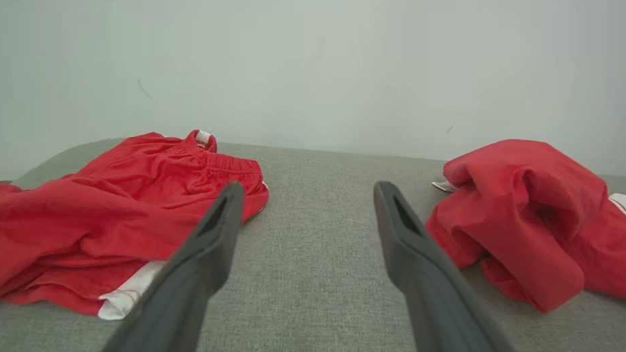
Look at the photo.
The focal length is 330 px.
(1) What's the distance from my viewpoint to the spot at pixel x=400, y=336? Report lengths in inches. Number only.
Solution: 8.4
(2) Which is the closer of the two, the spot at pixel x=339, y=326 or the spot at pixel x=585, y=145?
Solution: spot at pixel x=339, y=326
(3) How far off is the spot at pixel x=585, y=145 from the spot at pixel x=596, y=112? Report lengths in inches. Number only.
Solution: 2.6
(4) Guess how far the spot at pixel x=608, y=7 is from the lens. Report lengths in inches. Number only.
Solution: 20.6
